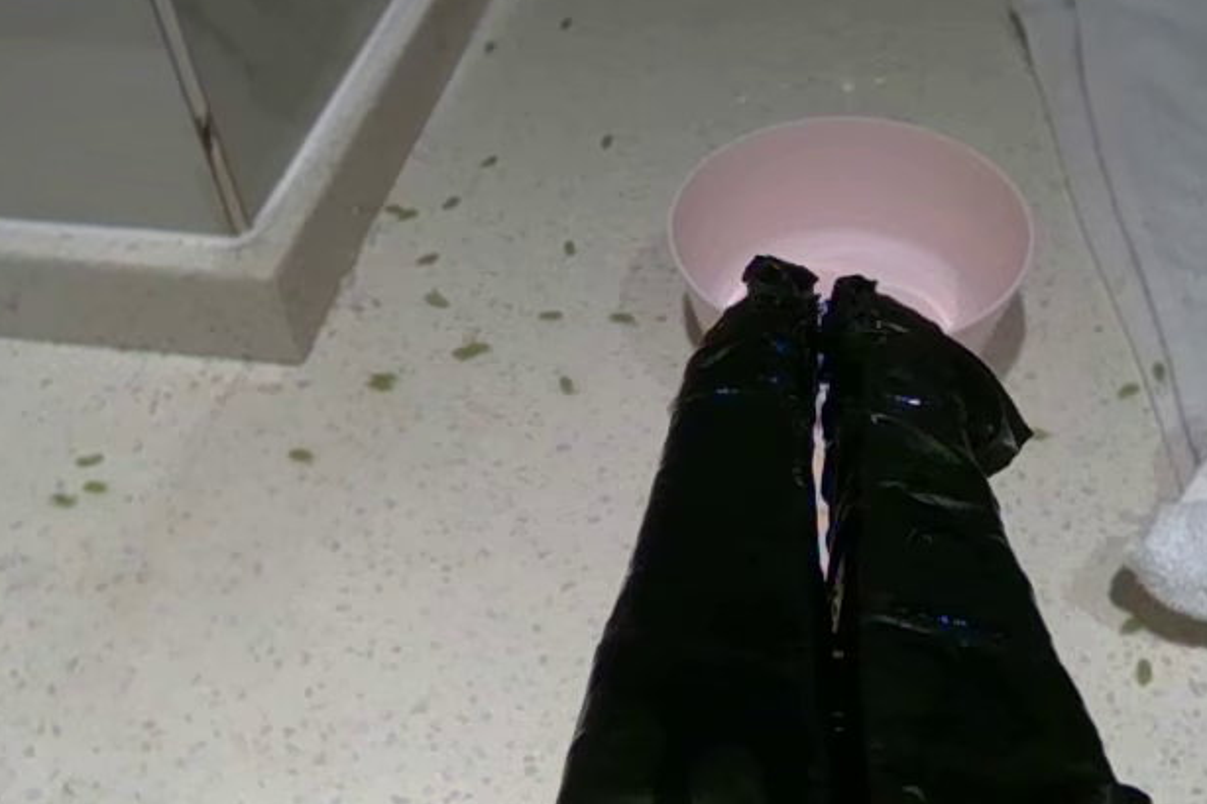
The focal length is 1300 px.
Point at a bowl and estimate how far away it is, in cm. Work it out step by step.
Position in the image: (834, 191)
Endpoints: (674, 211), (1030, 244)
Size in the image = sqrt((1030 - 674)^2 + (244 - 211)^2) = 358 px
Actual size ≈ 11.8 cm
Distance from the camera = focal length * actual size / size in the image = 1300 * 11.8 / 358 = 42.8 cm
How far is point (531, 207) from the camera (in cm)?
49.8
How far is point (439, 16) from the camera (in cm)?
54.4
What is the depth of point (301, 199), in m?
0.437
